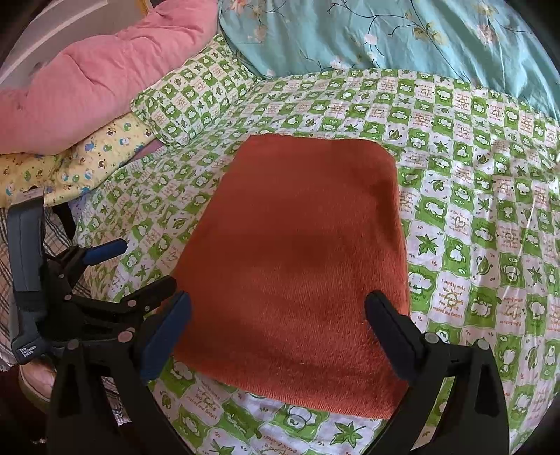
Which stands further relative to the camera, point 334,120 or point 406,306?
point 334,120

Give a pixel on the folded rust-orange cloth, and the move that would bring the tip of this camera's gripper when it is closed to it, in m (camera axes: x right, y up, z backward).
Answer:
(298, 259), offset (0.016, 0.013, -0.044)

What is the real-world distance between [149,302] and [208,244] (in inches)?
3.60

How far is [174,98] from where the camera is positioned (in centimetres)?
44.3

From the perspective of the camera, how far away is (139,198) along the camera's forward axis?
1.361 feet

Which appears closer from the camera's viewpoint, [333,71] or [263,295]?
[263,295]

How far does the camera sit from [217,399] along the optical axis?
0.461 ft

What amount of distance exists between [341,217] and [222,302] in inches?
4.96

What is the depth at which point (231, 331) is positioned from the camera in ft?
0.51

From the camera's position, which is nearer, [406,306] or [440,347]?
[440,347]

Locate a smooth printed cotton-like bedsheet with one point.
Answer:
(473, 217)

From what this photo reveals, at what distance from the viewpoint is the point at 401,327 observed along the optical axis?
0.07 m

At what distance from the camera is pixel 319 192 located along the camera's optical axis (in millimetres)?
212

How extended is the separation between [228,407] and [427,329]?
0.18 metres

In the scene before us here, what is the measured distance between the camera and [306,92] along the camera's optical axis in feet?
1.37

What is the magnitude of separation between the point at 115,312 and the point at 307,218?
0.578ft

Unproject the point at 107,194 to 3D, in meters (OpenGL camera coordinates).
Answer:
(-0.433, 0.092, -0.420)

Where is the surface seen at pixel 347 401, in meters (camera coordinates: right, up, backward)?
(0.046, -0.113, -0.105)

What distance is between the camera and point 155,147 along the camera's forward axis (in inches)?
21.32
